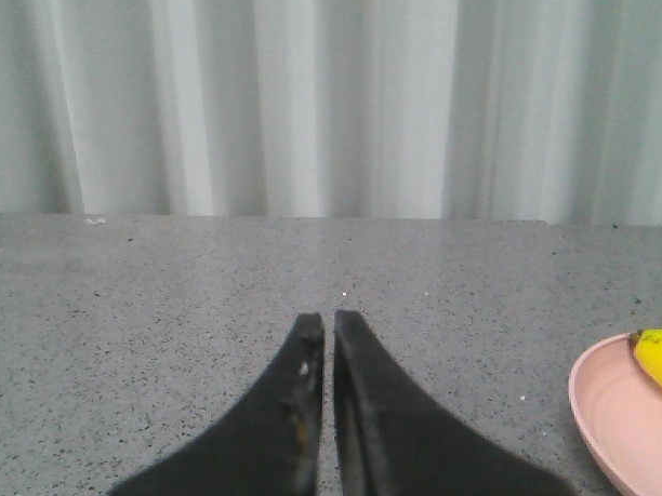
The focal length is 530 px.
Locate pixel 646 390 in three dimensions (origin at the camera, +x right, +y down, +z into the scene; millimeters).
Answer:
(200, 90, 348)

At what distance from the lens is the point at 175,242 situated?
2.020 ft

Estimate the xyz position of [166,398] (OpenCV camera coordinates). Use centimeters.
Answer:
(-10.9, 9.9, 35.8)

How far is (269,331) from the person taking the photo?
43.4 centimetres

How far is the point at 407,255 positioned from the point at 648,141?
1.095ft

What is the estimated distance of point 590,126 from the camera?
2.112 ft

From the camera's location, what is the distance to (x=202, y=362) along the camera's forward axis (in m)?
0.394

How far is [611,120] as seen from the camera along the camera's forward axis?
0.635 meters

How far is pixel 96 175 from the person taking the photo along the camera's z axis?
2.303 feet

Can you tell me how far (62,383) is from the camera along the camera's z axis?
37.5 cm

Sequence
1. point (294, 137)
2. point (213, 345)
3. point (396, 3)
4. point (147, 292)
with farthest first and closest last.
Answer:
point (294, 137) → point (396, 3) → point (147, 292) → point (213, 345)

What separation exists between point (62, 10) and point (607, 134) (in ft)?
2.169

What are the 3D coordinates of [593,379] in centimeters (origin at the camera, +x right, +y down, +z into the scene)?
(16.4, 8.2, 34.2)

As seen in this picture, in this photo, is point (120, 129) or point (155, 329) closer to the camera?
point (155, 329)

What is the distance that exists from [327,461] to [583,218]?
50.5cm

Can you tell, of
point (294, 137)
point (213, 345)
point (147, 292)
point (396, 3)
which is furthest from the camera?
point (294, 137)

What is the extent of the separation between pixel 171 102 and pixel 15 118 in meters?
0.208

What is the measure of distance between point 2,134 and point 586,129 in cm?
73.4

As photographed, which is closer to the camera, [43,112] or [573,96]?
[573,96]

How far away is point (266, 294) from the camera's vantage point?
49.4cm

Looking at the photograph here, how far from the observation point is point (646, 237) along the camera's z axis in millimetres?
608

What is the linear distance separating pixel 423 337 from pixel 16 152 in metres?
0.593

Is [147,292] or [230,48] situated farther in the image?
[230,48]
